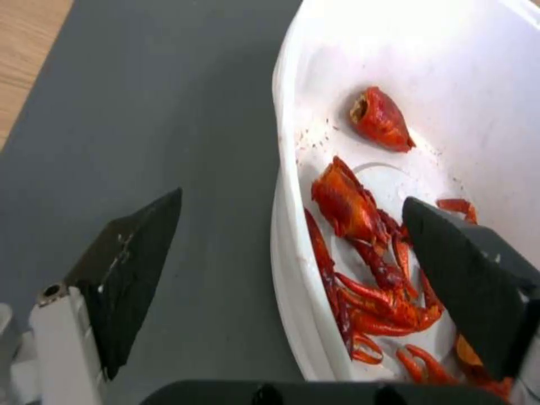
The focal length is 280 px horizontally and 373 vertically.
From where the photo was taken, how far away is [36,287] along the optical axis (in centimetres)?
14.7

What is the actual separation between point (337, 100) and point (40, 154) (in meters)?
0.20

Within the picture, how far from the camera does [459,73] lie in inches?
7.55

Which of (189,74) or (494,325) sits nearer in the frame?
(494,325)

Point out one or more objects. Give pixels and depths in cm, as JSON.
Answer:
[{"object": "red scraps", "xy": [386, 274], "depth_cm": 15.8}]

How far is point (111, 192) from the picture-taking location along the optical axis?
0.563ft

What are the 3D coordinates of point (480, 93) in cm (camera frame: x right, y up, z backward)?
(14.8, 5.9, -19.0)

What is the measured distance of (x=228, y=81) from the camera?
0.22m

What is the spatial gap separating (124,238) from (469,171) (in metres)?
0.23

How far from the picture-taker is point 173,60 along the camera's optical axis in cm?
21.5

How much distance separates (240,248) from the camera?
0.596 ft

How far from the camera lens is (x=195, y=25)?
0.23m

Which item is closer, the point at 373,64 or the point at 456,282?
the point at 456,282

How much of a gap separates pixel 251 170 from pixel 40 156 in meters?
0.13

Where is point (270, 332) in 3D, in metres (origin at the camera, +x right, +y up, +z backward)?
(0.000, -0.061, -0.171)

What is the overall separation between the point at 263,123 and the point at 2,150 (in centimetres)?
16.7

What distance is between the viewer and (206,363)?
0.16 m

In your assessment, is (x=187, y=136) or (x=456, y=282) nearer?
(x=456, y=282)
